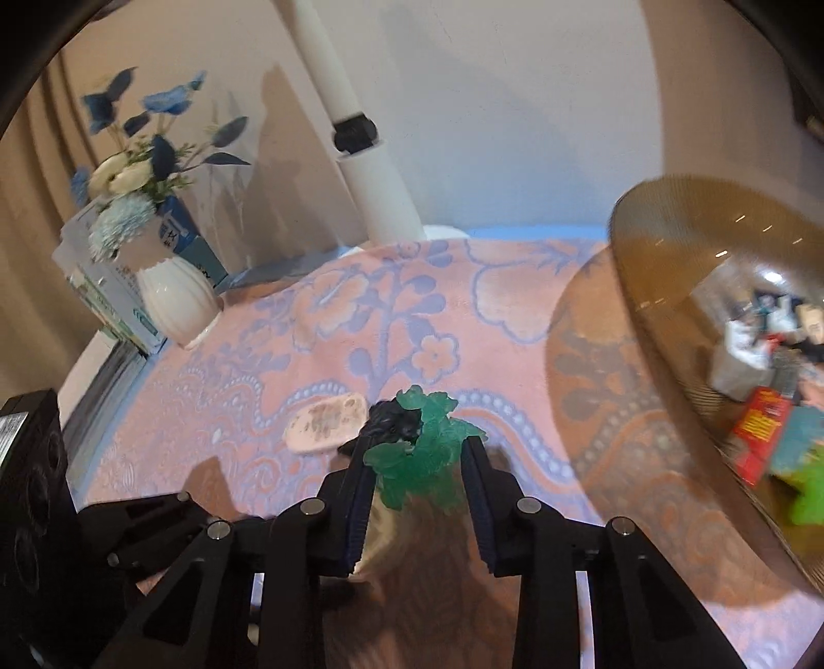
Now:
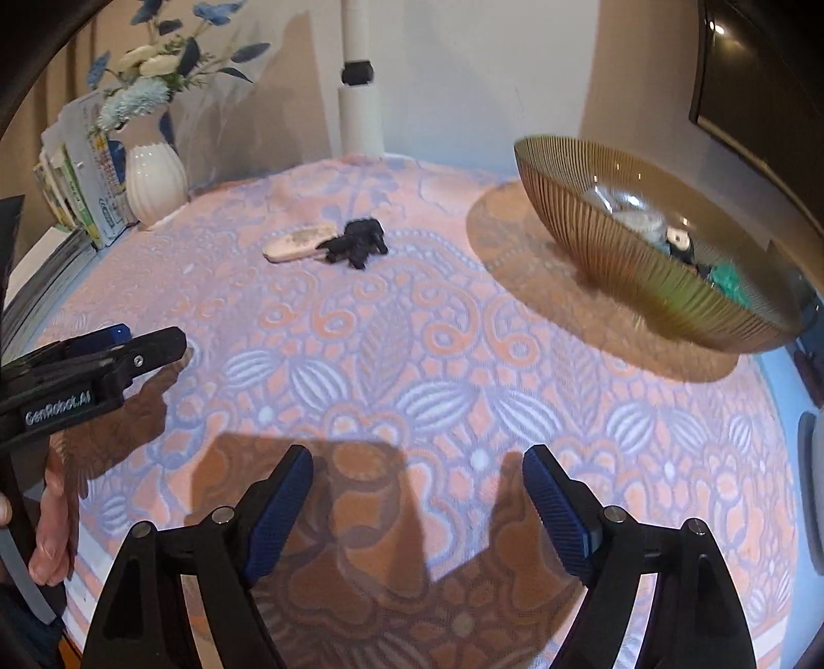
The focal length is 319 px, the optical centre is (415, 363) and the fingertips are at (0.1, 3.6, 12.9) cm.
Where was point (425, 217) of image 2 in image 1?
[487, 360]
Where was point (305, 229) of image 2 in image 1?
[328, 400]
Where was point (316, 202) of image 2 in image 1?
[340, 344]
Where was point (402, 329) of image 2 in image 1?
[449, 599]
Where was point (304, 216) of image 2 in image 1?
[330, 368]
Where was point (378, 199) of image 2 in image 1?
[419, 332]
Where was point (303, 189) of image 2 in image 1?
[324, 316]
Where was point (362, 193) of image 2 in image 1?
[396, 325]
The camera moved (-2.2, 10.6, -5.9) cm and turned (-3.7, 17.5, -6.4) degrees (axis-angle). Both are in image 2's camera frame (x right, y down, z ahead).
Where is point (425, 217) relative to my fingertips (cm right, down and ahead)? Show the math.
In image 1: (487, 360)
Lens distortion: too large to triangulate
Estimated depth ≈ 23.9 cm
Right of the camera ≈ 0.8 cm
Down from the camera ≈ -11.9 cm
Offset = (right, down, depth) - fingertips = (0.8, -11.9, 23.9) - (0.1, 3.6, 12.9) = (0.7, -15.5, 11.0) cm
Between the fingers? no
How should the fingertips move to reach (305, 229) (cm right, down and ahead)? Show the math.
In image 1: (328, 400)
Lens distortion: too large to triangulate
Estimated depth ≈ 21.6 cm
Right of the camera ≈ -8.4 cm
Down from the camera ≈ -10.2 cm
Offset = (right, down, depth) - fingertips = (-8.4, -10.2, 21.6) - (0.1, 3.6, 12.9) = (-8.5, -13.8, 8.7) cm
Between the fingers? no
